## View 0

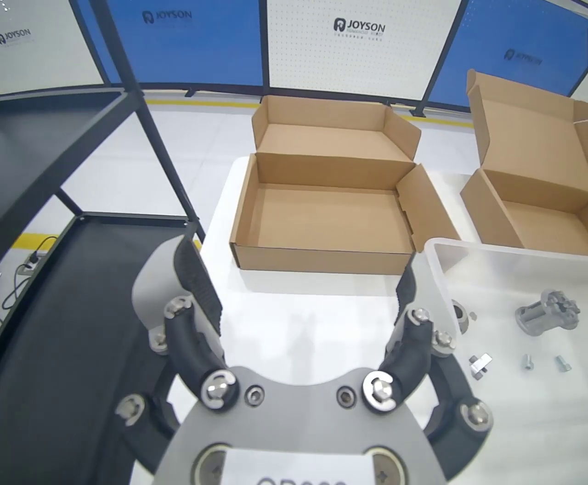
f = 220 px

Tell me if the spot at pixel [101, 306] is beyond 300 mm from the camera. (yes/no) Yes.
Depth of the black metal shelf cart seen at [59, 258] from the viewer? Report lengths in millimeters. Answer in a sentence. The black metal shelf cart seen at [59, 258] lies at roughly 572 mm from the camera.
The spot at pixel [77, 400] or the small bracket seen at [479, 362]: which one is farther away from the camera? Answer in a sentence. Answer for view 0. Of the spot at pixel [77, 400] and the small bracket seen at [479, 362], the one farther from the camera is the spot at pixel [77, 400].
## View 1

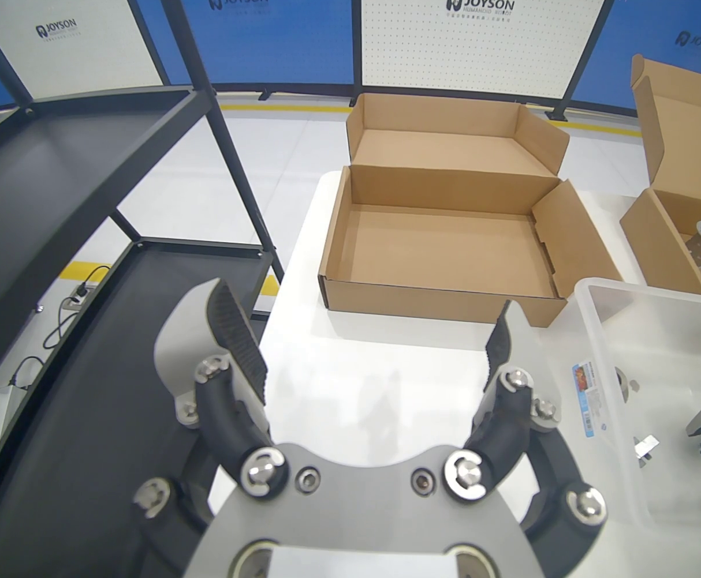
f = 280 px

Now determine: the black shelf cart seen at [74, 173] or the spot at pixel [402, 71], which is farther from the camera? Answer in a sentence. From the camera's viewpoint, the farther of the black shelf cart seen at [74, 173] and the spot at pixel [402, 71] is the spot at pixel [402, 71].
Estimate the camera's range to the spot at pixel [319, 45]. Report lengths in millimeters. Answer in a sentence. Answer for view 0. Relative to the camera, the spot at pixel [319, 45] sits at a depth of 1566 mm.
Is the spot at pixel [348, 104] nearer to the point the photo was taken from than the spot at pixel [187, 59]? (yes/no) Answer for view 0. Yes.
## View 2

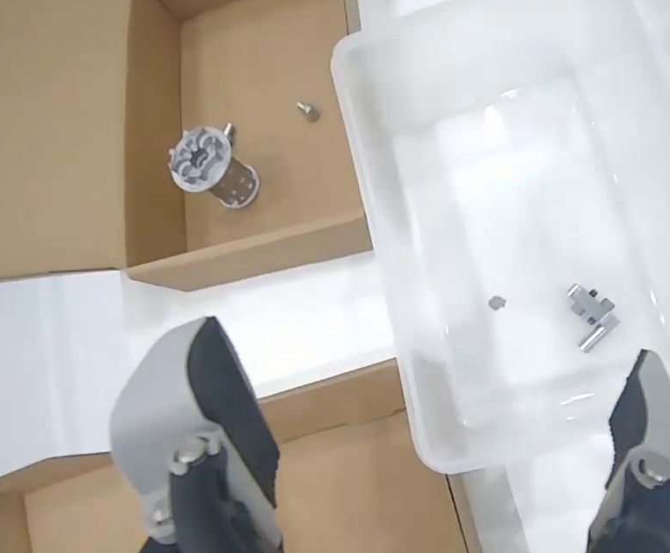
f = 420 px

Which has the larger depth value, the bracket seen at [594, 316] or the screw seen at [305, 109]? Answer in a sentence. Checking the bracket seen at [594, 316] against the screw seen at [305, 109], the farther from the camera turns out to be the screw.
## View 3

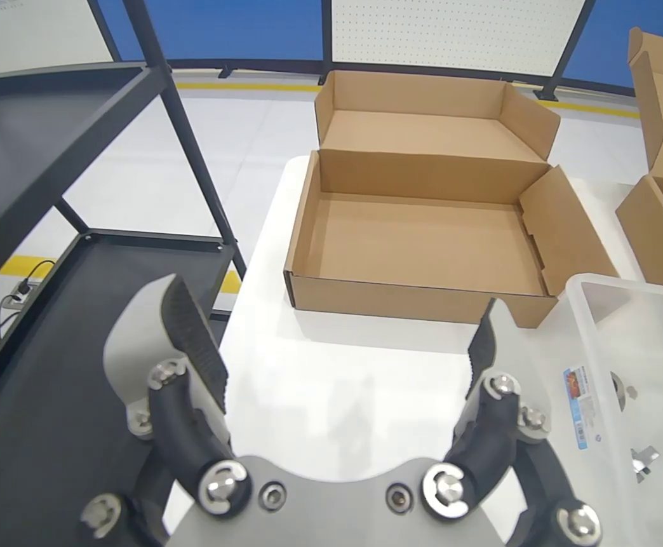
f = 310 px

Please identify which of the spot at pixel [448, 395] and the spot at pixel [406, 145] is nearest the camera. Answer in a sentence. From the camera's viewpoint, the closer of the spot at pixel [448, 395] and the spot at pixel [406, 145] is the spot at pixel [448, 395].
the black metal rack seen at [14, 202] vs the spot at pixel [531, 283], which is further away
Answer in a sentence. In this photo, of the black metal rack seen at [14, 202] and the spot at pixel [531, 283], the more distant one is the spot at pixel [531, 283].
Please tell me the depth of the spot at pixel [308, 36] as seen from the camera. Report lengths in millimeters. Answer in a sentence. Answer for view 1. The spot at pixel [308, 36] is at a depth of 1597 mm.
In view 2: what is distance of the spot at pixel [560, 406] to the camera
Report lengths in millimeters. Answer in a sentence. The scene depth at the spot at pixel [560, 406] is 281 mm.
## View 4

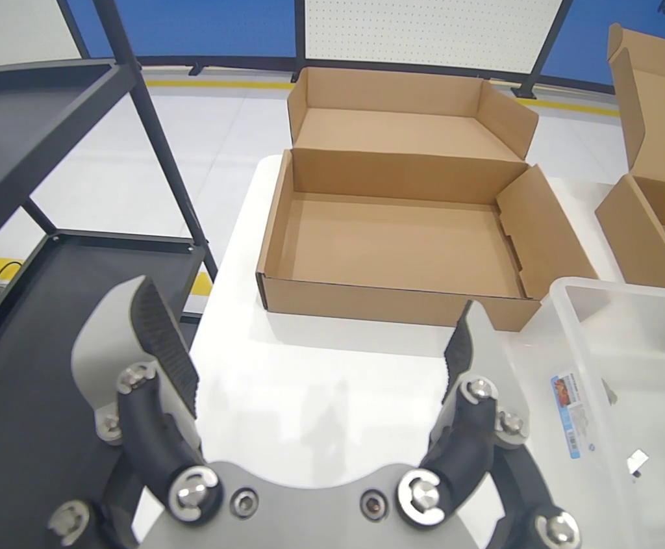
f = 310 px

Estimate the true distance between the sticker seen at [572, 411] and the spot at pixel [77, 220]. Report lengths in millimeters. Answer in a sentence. The straight-line distance between the sticker seen at [572, 411] and the spot at pixel [77, 220] is 1579 mm.
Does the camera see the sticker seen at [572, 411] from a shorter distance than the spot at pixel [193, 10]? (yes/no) Yes.
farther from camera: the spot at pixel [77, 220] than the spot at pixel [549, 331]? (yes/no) Yes.
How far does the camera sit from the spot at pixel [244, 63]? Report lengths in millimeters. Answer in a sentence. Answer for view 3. Along the camera's viewing axis, the spot at pixel [244, 63] is 1862 mm out.
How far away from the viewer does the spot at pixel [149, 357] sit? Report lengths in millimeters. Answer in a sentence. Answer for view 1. The camera is separated from the spot at pixel [149, 357] by 533 mm.
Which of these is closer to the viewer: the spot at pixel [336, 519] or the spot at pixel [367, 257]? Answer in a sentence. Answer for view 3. Of the spot at pixel [336, 519] and the spot at pixel [367, 257], the shallower in depth is the spot at pixel [336, 519].
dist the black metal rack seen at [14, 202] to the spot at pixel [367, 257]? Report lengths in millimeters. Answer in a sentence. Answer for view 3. A string stretched from the black metal rack seen at [14, 202] to the spot at pixel [367, 257] would measure 364 mm.
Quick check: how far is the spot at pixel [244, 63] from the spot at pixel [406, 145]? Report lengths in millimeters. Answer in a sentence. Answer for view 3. The segment joining the spot at pixel [244, 63] and the spot at pixel [406, 145] has a length of 1905 mm.
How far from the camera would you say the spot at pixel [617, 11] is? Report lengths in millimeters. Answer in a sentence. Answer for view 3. The range from the camera to the spot at pixel [617, 11] is 1548 mm.
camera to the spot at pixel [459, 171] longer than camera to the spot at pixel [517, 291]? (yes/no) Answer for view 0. Yes.
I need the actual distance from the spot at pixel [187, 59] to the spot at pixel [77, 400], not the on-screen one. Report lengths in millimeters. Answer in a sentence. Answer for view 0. As the crow flies, the spot at pixel [187, 59] to the spot at pixel [77, 400] is 2187 mm.
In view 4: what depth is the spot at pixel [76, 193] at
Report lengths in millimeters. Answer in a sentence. From the lens, the spot at pixel [76, 193] is about 1246 mm away.
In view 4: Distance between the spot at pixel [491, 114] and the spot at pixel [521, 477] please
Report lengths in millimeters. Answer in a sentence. Going straight from the spot at pixel [491, 114] to the spot at pixel [521, 477] covers 588 mm.
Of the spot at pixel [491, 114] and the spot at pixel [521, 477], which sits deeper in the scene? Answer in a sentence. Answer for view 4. From the camera's viewpoint, the farther of the spot at pixel [491, 114] and the spot at pixel [521, 477] is the spot at pixel [491, 114].
